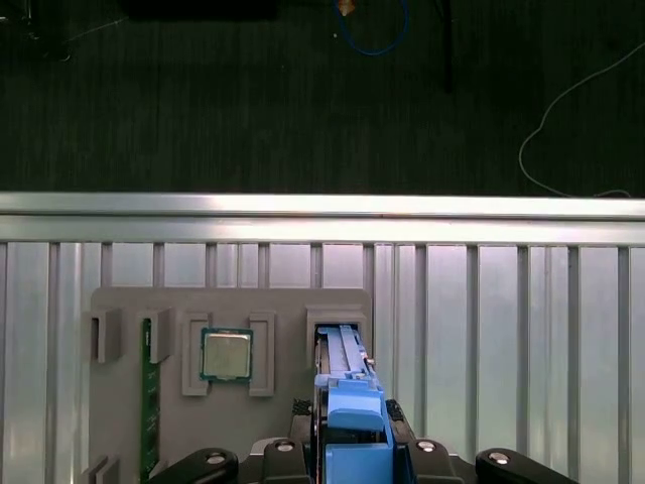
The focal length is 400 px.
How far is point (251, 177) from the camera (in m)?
1.114
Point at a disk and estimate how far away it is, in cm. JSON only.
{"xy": [349, 398], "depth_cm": 13.4}
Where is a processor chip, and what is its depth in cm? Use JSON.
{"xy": [227, 353], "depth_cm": 27.9}
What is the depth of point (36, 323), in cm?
29.5
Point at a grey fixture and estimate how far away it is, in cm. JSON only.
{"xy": [282, 301], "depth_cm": 29.3}
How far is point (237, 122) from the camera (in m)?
1.118
